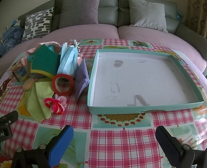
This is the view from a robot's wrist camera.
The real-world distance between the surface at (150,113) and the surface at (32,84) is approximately 0.343 m.
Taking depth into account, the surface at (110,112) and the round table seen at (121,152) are 0.078 m apart.
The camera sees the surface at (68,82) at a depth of 0.264 m.
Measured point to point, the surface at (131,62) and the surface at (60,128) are 0.285 m apart.
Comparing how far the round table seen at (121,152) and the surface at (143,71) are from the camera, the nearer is the round table seen at (121,152).
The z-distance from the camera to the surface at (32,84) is 0.257 m.
